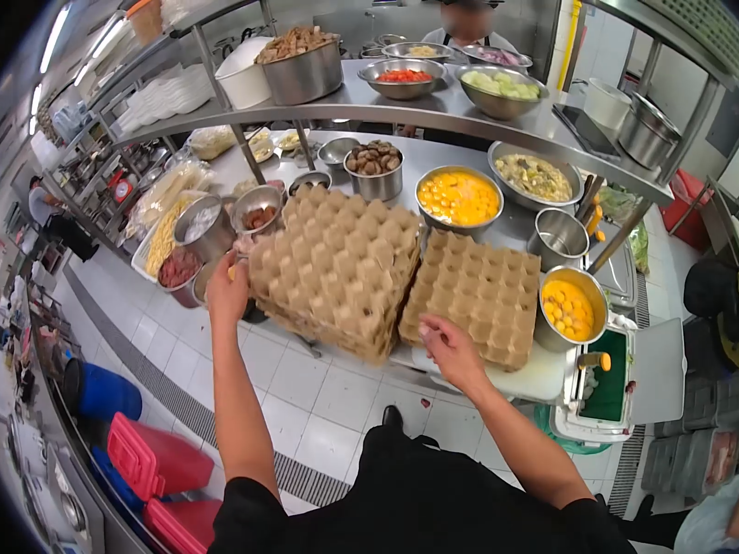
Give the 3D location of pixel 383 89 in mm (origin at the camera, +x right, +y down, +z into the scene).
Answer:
(19, -333, 426)

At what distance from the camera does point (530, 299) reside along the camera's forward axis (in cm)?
58.4

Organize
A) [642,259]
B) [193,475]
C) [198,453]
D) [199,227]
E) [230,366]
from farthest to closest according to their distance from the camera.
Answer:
[642,259] → [198,453] → [193,475] → [199,227] → [230,366]

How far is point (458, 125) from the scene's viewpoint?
68.0 cm

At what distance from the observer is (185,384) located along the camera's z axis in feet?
4.903

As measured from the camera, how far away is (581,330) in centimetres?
54.5

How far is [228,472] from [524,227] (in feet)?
3.199

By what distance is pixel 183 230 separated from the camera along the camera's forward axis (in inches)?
27.52

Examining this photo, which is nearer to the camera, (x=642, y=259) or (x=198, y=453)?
(x=198, y=453)

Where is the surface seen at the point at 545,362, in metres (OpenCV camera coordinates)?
(0.436, 0.211, 0.587)

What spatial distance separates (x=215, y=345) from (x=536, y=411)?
0.963m

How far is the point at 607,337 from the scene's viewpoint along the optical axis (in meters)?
0.831

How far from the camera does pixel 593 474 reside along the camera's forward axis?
37.86 inches

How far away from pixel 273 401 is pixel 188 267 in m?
1.036

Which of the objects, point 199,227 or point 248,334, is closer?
point 199,227

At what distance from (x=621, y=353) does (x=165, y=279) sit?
1.632 metres

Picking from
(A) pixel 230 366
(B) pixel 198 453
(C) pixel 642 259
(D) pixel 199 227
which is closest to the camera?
(A) pixel 230 366

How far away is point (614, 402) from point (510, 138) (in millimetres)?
1019

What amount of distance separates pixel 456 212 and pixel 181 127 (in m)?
1.349

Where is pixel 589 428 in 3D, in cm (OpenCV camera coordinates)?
(70.5, 49.2, 61.6)

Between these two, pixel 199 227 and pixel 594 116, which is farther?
pixel 199 227

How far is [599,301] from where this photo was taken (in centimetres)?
56.4

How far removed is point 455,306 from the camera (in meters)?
0.594
